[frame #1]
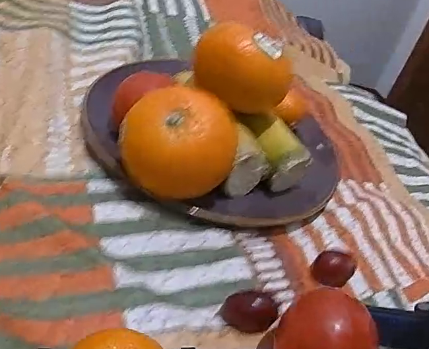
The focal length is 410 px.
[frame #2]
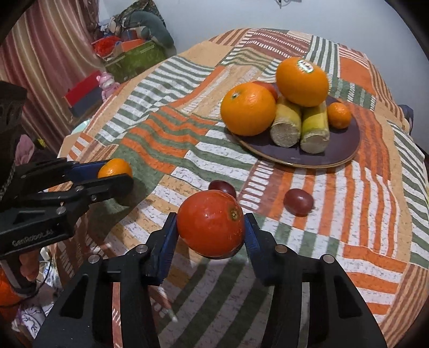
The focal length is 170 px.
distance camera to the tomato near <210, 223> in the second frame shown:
93 mm
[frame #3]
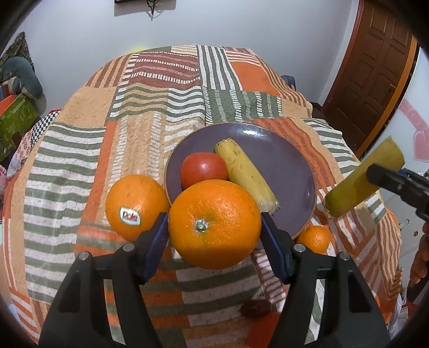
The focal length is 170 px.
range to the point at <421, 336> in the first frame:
159 mm
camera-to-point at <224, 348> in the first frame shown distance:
172 mm
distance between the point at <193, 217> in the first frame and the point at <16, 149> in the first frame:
122 mm
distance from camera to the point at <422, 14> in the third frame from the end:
1947 mm
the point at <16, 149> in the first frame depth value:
240 mm
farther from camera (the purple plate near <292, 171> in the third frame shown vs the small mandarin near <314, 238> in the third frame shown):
the purple plate
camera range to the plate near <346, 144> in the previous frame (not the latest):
147 mm
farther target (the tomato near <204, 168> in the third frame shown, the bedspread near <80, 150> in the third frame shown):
the bedspread
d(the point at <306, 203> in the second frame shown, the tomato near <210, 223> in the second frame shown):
82 mm
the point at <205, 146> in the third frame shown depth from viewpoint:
228 mm
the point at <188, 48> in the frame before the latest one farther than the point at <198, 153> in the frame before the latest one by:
986 mm
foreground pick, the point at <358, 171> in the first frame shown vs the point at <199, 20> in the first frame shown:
the point at <358, 171> in the first frame shown
